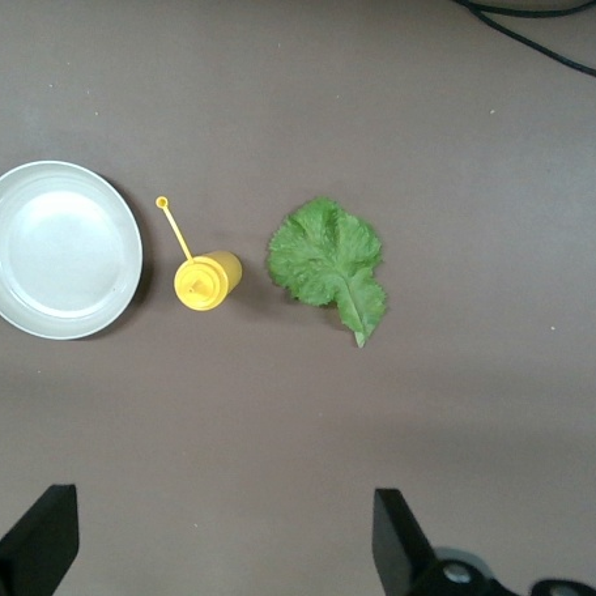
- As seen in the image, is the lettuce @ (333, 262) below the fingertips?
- No.
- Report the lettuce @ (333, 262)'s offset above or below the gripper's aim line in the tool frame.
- You'd move 7.3 centimetres up.
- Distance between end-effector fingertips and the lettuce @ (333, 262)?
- About 42.3 centimetres straight-line.
